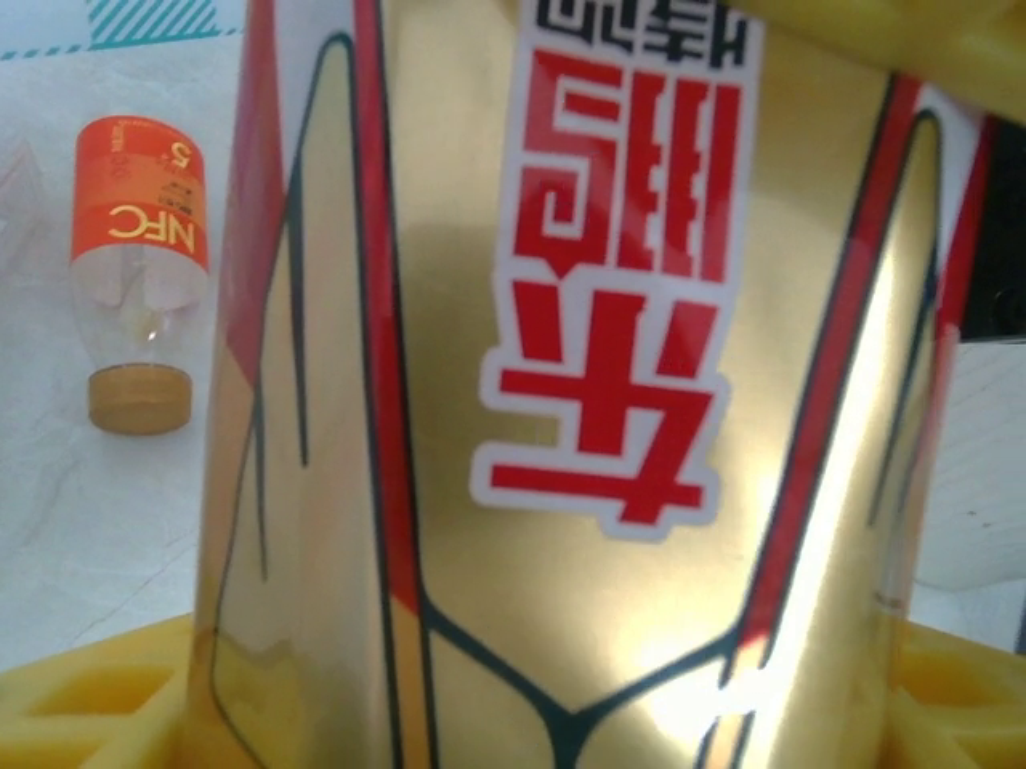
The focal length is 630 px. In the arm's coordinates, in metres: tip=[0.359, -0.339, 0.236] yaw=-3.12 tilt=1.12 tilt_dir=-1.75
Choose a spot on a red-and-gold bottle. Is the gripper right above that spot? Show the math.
Red-and-gold bottle: pixel (609, 321)
Where the gripper would land: (509, 624)
Gap right in the image ~ -0.014 m (measured in the arm's xy plane; from this camera angle, the point appears right of the landing spot)
Gap up in the image ~ 0.009 m
Image right, in the arm's axes = (cos(yaw), sin(yaw)) = (cos(-3.12), sin(-3.12)) = (-1.000, -0.022)
Image up, in the arm's axes = (-sin(yaw), cos(yaw)) = (0.022, -1.000)
Move = gap right * image right + gap up * image up = -0.014 * (-1.000, -0.022) + 0.009 * (0.022, -1.000) = (0.014, -0.009) m
Target = tip + move = (0.359, -0.339) + (0.014, -0.009) = (0.373, -0.348) m
Length of the move = sqrt(0.014**2 + (-0.009)**2) = 0.017 m
Lined up (within 0.02 m)? 0.017 < 0.02, so yes
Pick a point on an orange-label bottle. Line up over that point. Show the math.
Orange-label bottle: pixel (141, 241)
Where the gripper would land: (509, 624)
Gap right in the image ~ -0.115 m
Gap up in the image ~ 0.191 m
Image right, in the arm's axes = (cos(yaw), sin(yaw)) = (cos(-3.12), sin(-3.12)) = (-1.000, -0.022)
Image up, in the arm's axes = (-sin(yaw), cos(yaw)) = (0.022, -1.000)
Move = gap right * image right + gap up * image up = -0.115 * (-1.000, -0.022) + 0.191 * (0.022, -1.000) = (0.119, -0.188) m
Target = tip + move = (0.359, -0.339) + (0.119, -0.188) = (0.478, -0.527) m
Length of the move = sqrt(0.119**2 + (-0.188)**2) = 0.222 m
Lined up already (within 0.02 m)? 0.222 >= 0.02, so no
